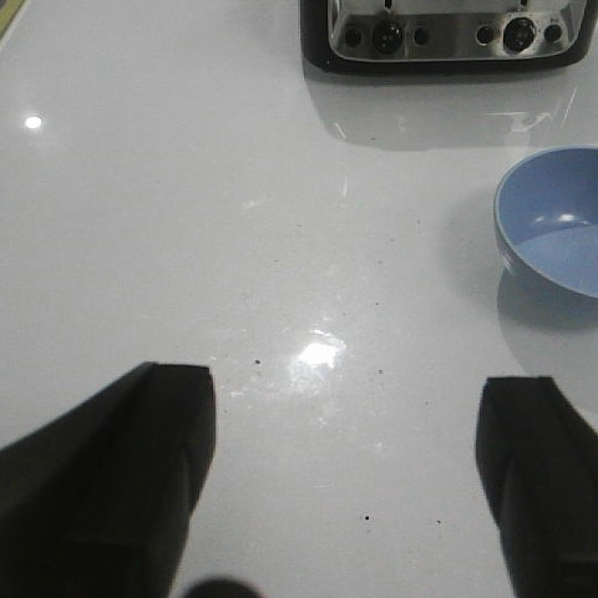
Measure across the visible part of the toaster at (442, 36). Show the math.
Physical span ~ 25.8 cm
Opposite edges: (302, 36), (591, 36)
Span in pixels = 591 - 302 = 289 px
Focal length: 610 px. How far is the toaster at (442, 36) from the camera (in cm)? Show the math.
Depth = focal length * physical span / span in pixels = 610 * 25.8 / 289 = 54.5 cm
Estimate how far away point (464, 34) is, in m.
0.54
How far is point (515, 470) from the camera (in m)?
0.09
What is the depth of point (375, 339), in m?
0.40
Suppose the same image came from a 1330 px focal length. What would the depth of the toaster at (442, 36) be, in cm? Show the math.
Depth = focal length * physical span / span in pixels = 1330 * 25.8 / 289 = 118.7 cm
